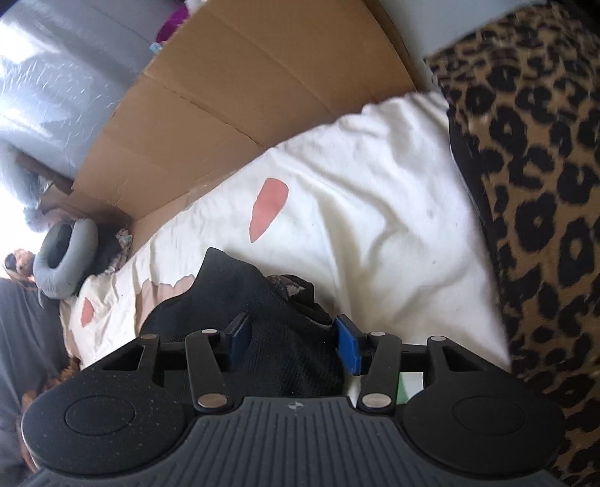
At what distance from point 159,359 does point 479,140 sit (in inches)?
6.50

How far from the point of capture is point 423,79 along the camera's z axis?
8.66 inches

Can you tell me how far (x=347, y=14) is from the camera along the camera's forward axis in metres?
0.164

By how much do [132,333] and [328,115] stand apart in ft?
1.474

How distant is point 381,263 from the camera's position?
0.647 ft

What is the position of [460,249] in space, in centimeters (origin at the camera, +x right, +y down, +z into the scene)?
(10.7, -0.1, 15.7)

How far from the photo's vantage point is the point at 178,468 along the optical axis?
0.109ft

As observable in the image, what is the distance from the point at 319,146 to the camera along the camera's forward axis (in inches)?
10.91

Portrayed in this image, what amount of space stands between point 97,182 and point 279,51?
21.50 inches

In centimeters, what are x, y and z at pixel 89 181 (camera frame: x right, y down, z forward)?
(-49.0, -16.5, 51.4)

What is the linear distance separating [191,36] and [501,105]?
259mm

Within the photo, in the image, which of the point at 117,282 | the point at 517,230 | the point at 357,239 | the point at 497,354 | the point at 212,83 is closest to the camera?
the point at 517,230

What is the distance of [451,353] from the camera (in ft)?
0.245

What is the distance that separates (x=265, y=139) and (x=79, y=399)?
1.180 feet

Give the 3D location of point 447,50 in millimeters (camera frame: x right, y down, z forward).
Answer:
(121, -158, 152)

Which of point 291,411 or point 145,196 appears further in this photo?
point 145,196

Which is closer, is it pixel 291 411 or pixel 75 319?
pixel 291 411

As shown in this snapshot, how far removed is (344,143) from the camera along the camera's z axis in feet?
0.817

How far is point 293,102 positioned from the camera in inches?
11.01

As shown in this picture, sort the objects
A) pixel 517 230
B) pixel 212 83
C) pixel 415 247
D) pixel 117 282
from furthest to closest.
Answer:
pixel 117 282 → pixel 212 83 → pixel 415 247 → pixel 517 230

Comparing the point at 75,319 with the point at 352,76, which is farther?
the point at 75,319

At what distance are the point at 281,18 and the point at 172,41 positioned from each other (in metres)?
0.110

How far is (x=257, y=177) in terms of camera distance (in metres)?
0.340
